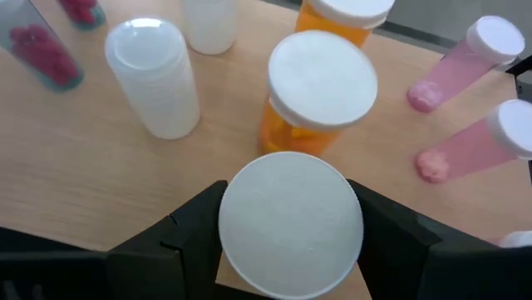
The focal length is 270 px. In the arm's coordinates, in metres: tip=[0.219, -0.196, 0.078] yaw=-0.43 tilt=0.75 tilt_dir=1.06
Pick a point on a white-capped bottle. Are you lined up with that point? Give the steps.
White-capped bottle: pixel (291, 192)
Where the gripper would land if it went straight down: (291, 195)
Offset right in the image ≈ -0.005 m
Offset up in the image ≈ -0.004 m
Image right, in the arm's axes = (cos(yaw), sin(yaw)) = (cos(-0.43), sin(-0.43)) = (0.909, -0.417)
Image up, in the arm's axes = (-sin(yaw), cos(yaw)) = (0.417, 0.909)
Move = offset right * image right + offset up * image up = -0.005 * (0.909, -0.417) + (-0.004) * (0.417, 0.909) = (-0.006, -0.002) m
Target = tip + move = (0.219, -0.196) + (-0.006, -0.002) = (0.213, -0.198) m
Length of the move = sqrt((-0.006)^2 + (-0.002)^2) = 0.006 m
Lined up (within 0.02 m)? 0.006 < 0.02, so yes
